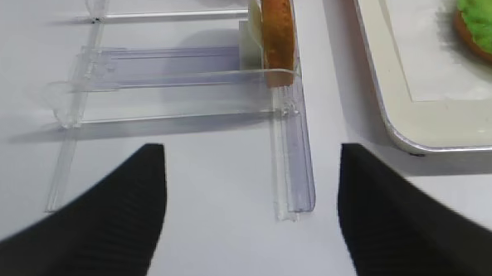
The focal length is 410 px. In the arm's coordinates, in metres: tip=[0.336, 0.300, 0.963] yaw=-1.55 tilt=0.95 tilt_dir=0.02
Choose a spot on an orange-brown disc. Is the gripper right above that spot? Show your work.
Orange-brown disc: pixel (275, 7)
Spot straight below the gripper: (253, 262)
Gap right in the picture ≈ 0.015 m
Gap up in the picture ≈ 0.132 m
Picture right, in the arm's axes = (cos(yaw), sin(yaw)) = (cos(-1.55), sin(-1.55)) = (0.021, -1.000)
Picture up, in the arm's axes = (-sin(yaw), cos(yaw)) = (1.000, 0.021)
Move = gap right × picture right + gap up × picture up = 0.015 × (0.021, -1.000) + 0.132 × (1.000, 0.021) = (0.132, -0.012) m
Target = tip + move = (0.336, 0.300) + (0.132, -0.012) = (0.468, 0.288) m
Distance to move = √(0.132² + (-0.012)²) = 0.133 m
Lined up (within 0.02 m)? 0.133 ≥ 0.02, so no
